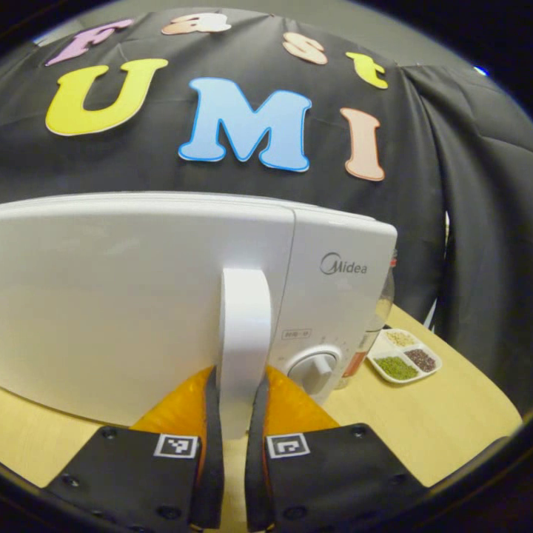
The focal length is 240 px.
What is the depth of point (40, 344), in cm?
13.0
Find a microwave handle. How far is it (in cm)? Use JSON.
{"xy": [246, 332], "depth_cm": 10.2}
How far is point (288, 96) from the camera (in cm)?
52.5
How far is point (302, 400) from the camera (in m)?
0.100
